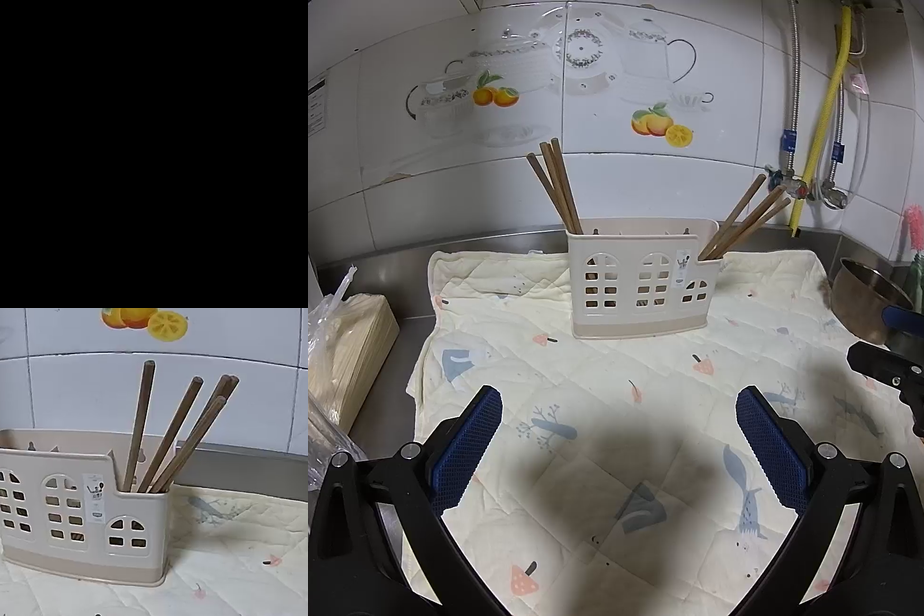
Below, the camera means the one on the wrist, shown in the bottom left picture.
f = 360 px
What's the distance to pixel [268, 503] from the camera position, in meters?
0.420 meters.

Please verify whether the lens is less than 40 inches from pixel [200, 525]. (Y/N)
Y.

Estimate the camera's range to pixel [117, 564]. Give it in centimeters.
34.8 centimeters.

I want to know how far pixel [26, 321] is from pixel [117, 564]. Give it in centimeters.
31.7 centimeters.

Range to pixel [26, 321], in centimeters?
41.2 centimeters.

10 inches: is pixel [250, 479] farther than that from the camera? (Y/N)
Y.

